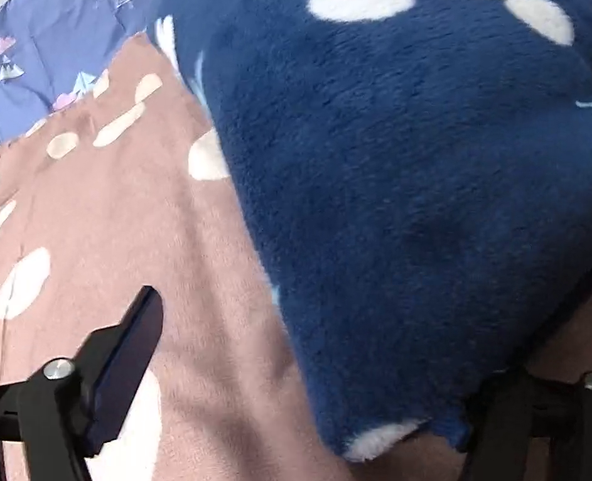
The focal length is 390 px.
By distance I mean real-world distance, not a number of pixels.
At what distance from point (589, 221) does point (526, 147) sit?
2.3 centimetres

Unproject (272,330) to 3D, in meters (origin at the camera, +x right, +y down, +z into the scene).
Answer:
(-0.009, 0.036, 0.150)

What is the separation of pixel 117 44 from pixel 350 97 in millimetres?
1044

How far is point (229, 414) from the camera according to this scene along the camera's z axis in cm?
13.5

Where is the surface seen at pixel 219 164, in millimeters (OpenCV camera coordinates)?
(-48, -47, 235)

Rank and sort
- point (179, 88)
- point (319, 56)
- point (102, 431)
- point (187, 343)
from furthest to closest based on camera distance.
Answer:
1. point (179, 88)
2. point (187, 343)
3. point (319, 56)
4. point (102, 431)

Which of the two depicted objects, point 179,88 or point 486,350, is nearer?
point 486,350

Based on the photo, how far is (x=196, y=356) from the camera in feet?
0.51

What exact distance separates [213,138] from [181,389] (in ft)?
0.57

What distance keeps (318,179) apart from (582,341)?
0.10m

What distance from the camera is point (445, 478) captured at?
0.304ft

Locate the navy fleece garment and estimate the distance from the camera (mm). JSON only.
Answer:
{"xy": [408, 160], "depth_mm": 81}

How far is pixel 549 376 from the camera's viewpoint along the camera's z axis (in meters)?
0.10

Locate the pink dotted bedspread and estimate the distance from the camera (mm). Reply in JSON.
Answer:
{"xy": [107, 235], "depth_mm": 238}

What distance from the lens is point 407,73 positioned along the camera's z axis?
8.7 centimetres

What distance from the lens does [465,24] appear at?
0.292 ft

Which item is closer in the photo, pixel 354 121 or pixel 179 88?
pixel 354 121

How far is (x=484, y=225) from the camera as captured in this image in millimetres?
73

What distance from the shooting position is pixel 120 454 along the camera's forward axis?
13.6cm
